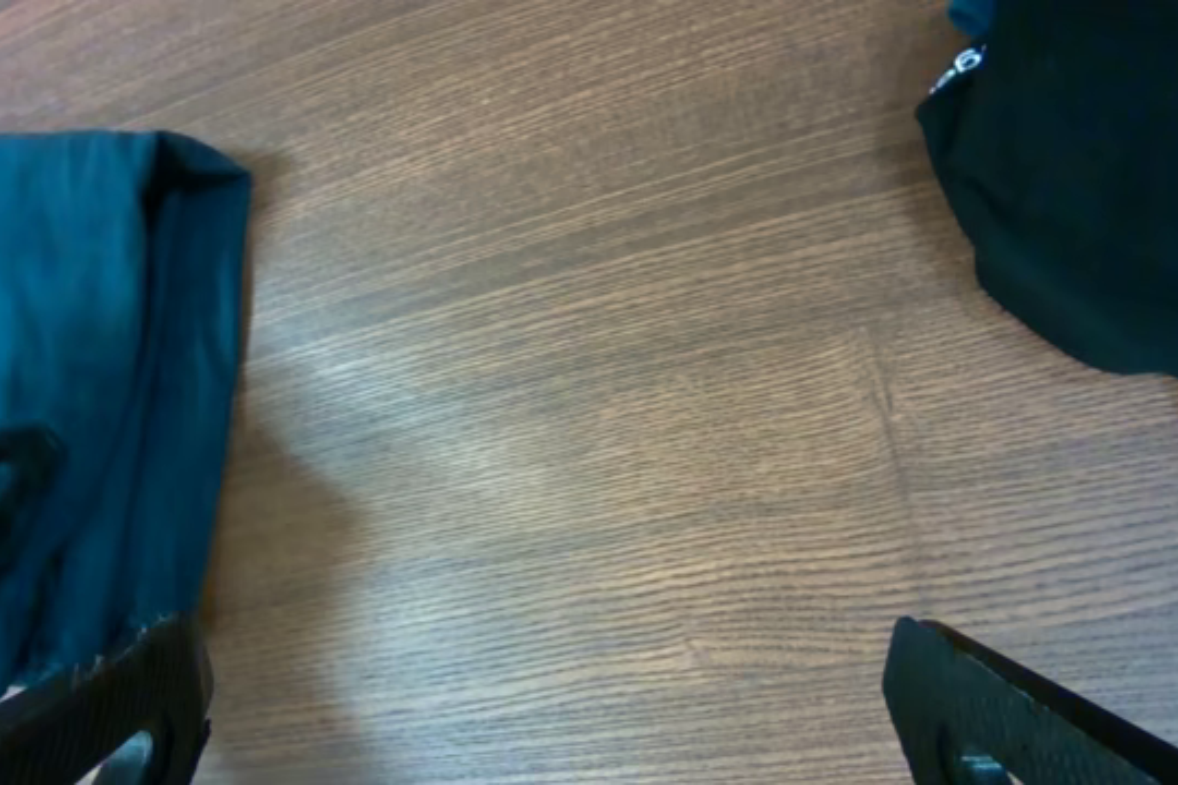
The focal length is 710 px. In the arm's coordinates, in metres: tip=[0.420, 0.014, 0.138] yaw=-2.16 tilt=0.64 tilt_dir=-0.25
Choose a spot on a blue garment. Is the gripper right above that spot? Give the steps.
Blue garment: at (57, 240)
Spot straight below the gripper: (668, 567)
Offset right in the image: about -0.244 m
Offset up in the image: about 0.126 m
Image right, in the arm's axes = (cos(yaw), sin(yaw)) = (cos(-2.16), sin(-2.16)) = (-0.556, -0.831)
Image up, in the arm's axes = (-sin(yaw), cos(yaw)) = (0.831, -0.556)
Move = offset right * image right + offset up * image up = -0.244 * (-0.556, -0.831) + 0.126 * (0.831, -0.556) = (0.240, 0.133) m
Goal = tip + move = (0.420, 0.014) + (0.240, 0.133) = (0.660, 0.147) m
Length of the move = sqrt(0.240^2 + 0.133^2) = 0.274 m
Lined up (within 0.02 m)? 0.274 >= 0.02, so no
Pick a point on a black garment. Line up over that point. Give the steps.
Black garment: at (1096, 131)
Spot straight below the gripper: (668, 567)
Offset right in the image: about 0.126 m
Offset up in the image: about 0.126 m
Image right, in the arm's axes = (cos(yaw), sin(yaw)) = (cos(-2.16), sin(-2.16)) = (-0.556, -0.831)
Image up, in the arm's axes = (-sin(yaw), cos(yaw)) = (0.831, -0.556)
Move = offset right * image right + offset up * image up = 0.126 * (-0.556, -0.831) + 0.126 * (0.831, -0.556) = (0.035, -0.175) m
Goal = tip + move = (0.420, 0.014) + (0.035, -0.175) = (0.455, -0.161) m
Length of the move = sqrt(0.035^2 + (-0.175)^2) = 0.178 m
Lined up already (within 0.02 m)? 0.178 >= 0.02, so no
